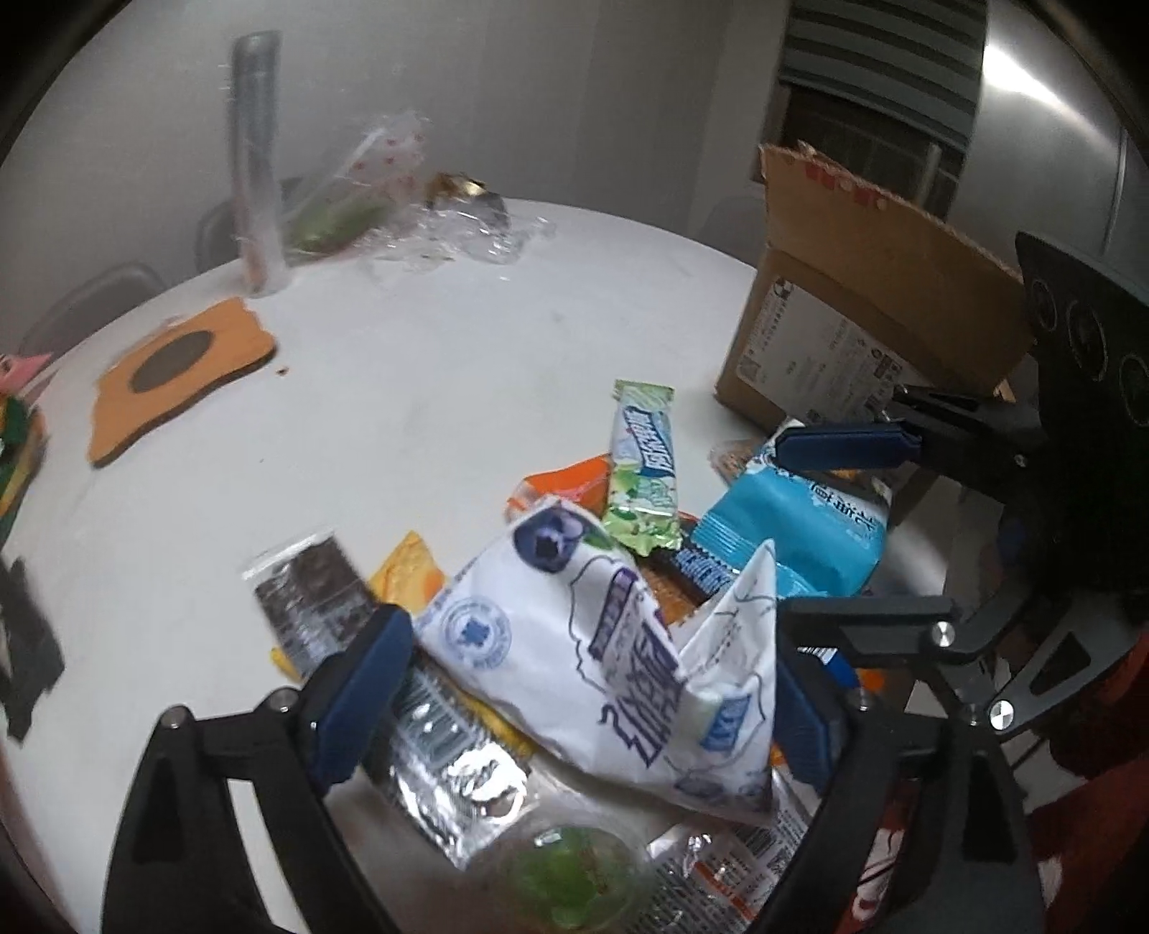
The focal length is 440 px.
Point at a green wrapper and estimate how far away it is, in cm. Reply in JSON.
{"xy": [640, 516], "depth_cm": 16.8}
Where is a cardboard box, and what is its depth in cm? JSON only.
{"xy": [871, 297], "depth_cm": 17.0}
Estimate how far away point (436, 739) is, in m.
0.108
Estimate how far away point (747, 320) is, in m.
0.238
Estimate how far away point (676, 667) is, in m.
0.084
